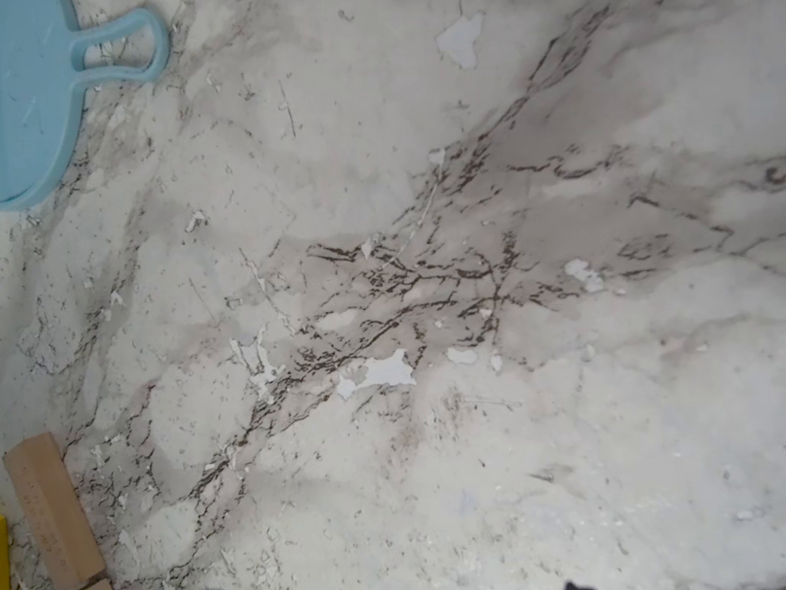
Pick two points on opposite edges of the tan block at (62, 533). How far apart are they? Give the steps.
True size: about 7.6 cm
Edges: (25, 440), (83, 585)
Apparent size = sqrt((83 - 25)^2 + (585 - 440)^2) = 156 px
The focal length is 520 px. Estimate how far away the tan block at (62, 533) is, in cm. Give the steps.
Distance = focal length * true size / apparent size = 520 * 7.6 / 156 = 25.3 cm
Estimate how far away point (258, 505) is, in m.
0.227
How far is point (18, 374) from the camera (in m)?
0.287
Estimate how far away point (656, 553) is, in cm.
16.2
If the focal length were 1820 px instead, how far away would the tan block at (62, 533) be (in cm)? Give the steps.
Distance = focal length * true size / apparent size = 1820 * 7.6 / 156 = 88.7 cm
